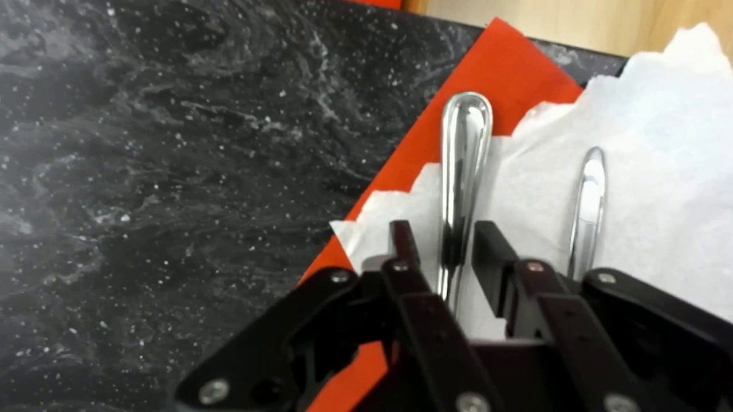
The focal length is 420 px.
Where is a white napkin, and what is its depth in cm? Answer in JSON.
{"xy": [658, 143], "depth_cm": 18.8}
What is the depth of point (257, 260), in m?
0.175
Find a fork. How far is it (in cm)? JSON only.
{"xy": [587, 212], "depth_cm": 18.6}
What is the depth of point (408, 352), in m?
0.089
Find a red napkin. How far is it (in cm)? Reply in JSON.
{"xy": [512, 74], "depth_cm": 18.1}
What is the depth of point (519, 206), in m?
0.183
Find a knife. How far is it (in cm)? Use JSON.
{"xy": [458, 183], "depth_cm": 17.4}
